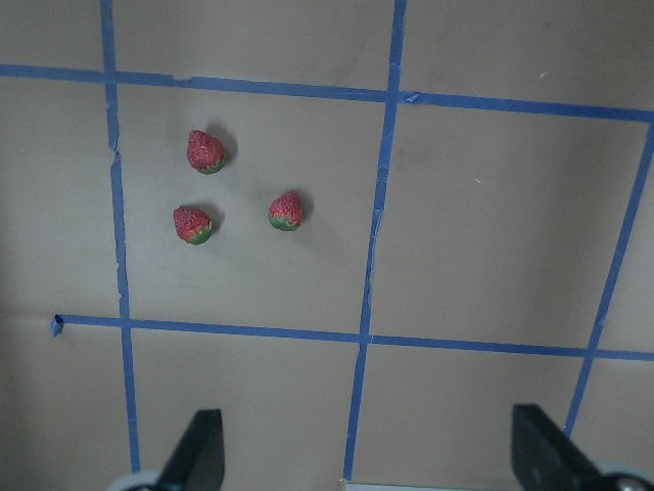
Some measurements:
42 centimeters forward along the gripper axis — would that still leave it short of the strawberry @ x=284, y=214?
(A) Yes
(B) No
B
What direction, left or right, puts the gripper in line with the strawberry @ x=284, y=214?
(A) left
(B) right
A
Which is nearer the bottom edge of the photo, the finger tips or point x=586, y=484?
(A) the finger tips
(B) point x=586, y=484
B
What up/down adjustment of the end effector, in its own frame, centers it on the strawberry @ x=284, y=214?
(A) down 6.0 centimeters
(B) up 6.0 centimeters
B
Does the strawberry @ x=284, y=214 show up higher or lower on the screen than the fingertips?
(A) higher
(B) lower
A
